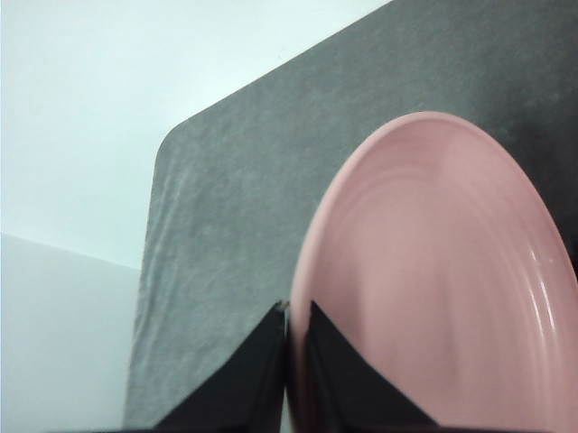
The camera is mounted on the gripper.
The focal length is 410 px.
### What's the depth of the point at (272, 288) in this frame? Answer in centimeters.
46.8cm, roughly.

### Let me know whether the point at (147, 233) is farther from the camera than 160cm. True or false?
False

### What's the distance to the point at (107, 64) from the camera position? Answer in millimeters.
About 606mm.

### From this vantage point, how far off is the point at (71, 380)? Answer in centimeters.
Estimated at 104.5cm.

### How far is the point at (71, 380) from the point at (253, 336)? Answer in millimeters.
Around 1165mm.

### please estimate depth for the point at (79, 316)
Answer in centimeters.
About 109.0cm.

